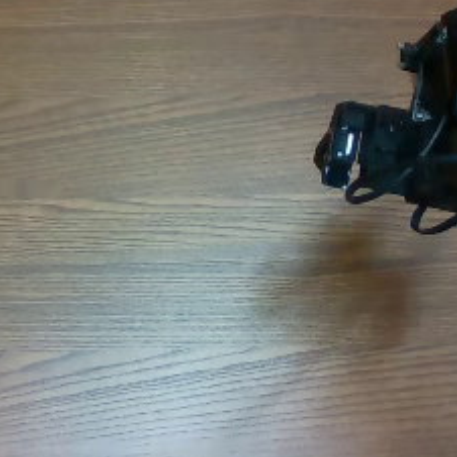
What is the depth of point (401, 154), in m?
0.705
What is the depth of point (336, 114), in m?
0.726
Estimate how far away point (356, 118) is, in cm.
72.5
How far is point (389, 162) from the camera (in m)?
0.709
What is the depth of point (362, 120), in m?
0.727
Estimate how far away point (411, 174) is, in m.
0.696
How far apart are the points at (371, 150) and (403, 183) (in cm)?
3.7
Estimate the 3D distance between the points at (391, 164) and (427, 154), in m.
0.043
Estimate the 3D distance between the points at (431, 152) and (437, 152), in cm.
0.6
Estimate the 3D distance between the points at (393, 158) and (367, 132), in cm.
2.9
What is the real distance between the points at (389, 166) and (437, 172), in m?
0.051
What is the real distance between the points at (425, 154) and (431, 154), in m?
0.008
